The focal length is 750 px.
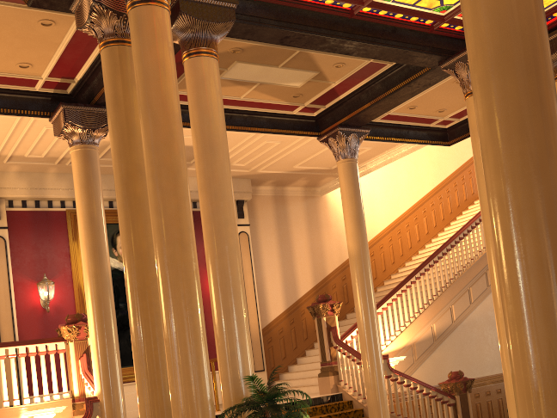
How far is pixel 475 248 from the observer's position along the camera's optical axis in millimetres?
15382

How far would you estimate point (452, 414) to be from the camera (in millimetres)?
12554

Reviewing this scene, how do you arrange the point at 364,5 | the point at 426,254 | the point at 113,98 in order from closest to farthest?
the point at 113,98, the point at 364,5, the point at 426,254

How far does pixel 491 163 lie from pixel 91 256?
311 inches

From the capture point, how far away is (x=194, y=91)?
791cm

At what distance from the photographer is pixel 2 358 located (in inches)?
419

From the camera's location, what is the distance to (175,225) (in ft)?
21.2

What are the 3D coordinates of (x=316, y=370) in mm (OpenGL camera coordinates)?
(834, -3349, -15359)

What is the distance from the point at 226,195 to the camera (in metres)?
7.71

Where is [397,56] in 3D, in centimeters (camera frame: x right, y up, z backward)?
(154, 197, -992)

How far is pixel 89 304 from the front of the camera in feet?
33.2

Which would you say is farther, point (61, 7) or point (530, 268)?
point (61, 7)

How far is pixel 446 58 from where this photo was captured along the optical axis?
33.3ft

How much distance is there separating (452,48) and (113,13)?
463 centimetres

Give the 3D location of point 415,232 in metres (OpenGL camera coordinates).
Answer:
(3.64, -0.61, -19.62)

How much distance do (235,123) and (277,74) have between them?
153cm

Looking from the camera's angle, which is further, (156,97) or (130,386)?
(130,386)

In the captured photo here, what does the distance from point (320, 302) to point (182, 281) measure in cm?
716

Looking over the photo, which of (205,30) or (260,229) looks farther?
(260,229)

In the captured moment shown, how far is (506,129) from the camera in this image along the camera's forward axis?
304cm

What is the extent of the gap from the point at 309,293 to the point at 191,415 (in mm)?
11600

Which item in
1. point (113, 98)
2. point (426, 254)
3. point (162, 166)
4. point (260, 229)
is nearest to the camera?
point (162, 166)

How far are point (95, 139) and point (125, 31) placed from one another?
327 centimetres
